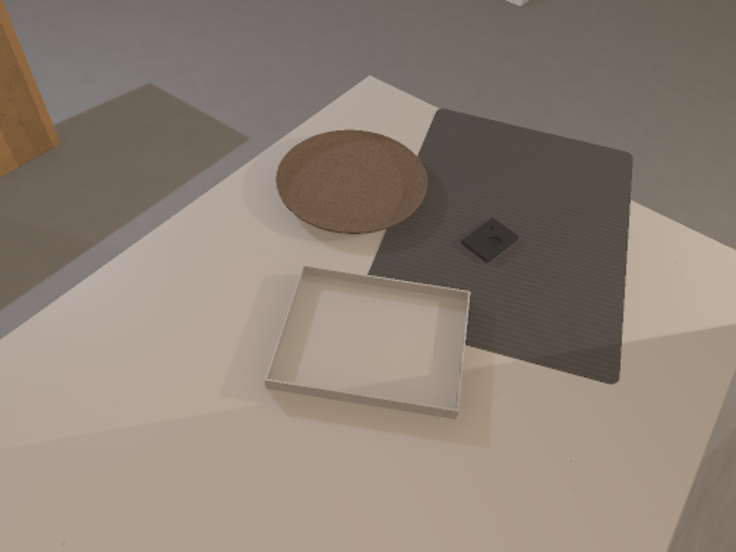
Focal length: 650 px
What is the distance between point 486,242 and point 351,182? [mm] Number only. 242
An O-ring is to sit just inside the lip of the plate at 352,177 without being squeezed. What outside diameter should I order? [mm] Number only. 234
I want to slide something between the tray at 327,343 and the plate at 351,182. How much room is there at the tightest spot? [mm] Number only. 73
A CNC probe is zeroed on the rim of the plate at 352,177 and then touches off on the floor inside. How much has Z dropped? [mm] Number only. 16
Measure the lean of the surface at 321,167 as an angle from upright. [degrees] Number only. 90
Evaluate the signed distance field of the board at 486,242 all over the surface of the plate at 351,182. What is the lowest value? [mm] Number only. 85
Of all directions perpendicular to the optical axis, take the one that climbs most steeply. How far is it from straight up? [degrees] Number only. 51
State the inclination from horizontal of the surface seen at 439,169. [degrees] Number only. 0
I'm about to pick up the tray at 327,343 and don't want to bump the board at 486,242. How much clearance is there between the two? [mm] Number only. 77
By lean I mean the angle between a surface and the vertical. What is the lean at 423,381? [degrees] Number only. 90
